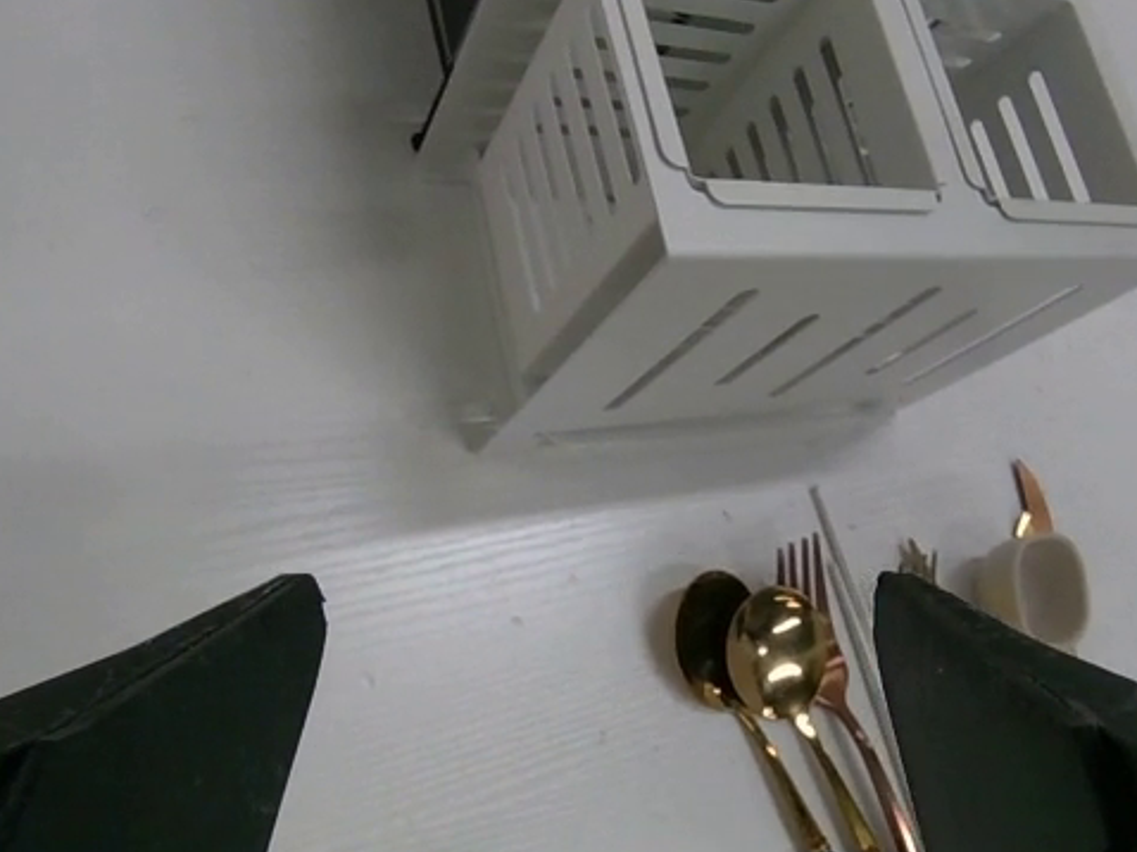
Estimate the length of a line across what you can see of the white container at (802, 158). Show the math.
Actual size ≈ 20.3 cm
Edge pixels: (474, 179), (1128, 120)
Apparent size = sqrt((1128 - 474)^2 + (179 - 120)^2) = 657 px
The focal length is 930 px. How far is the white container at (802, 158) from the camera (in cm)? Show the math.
Distance = focal length * actual size / apparent size = 930 * 20.3 / 657 = 28.7 cm
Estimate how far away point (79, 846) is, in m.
0.08
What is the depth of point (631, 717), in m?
0.30
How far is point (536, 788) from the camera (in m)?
0.28
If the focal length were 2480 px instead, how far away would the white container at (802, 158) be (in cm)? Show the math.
Distance = focal length * actual size / apparent size = 2480 * 20.3 / 657 = 76.6 cm
